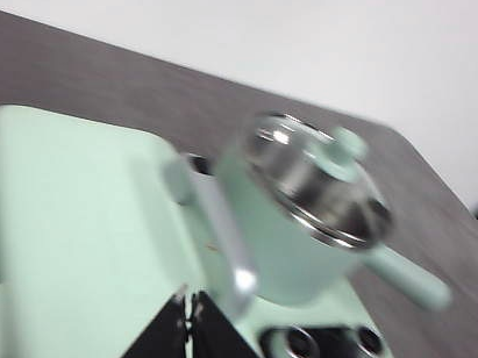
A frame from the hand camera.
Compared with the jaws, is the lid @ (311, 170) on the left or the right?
Right
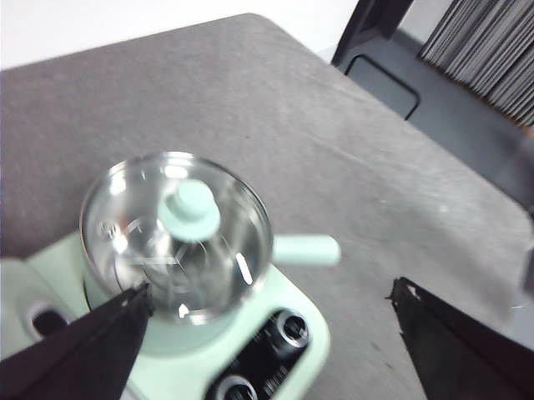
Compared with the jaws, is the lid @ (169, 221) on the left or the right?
Left
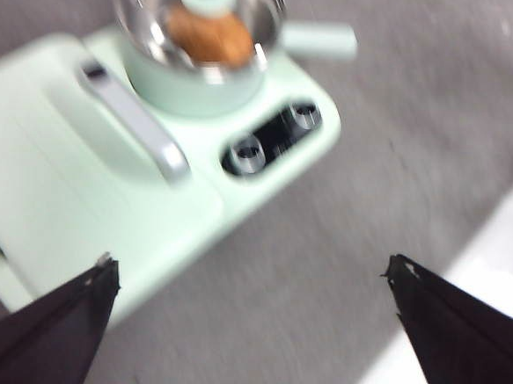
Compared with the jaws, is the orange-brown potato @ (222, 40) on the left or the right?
Left
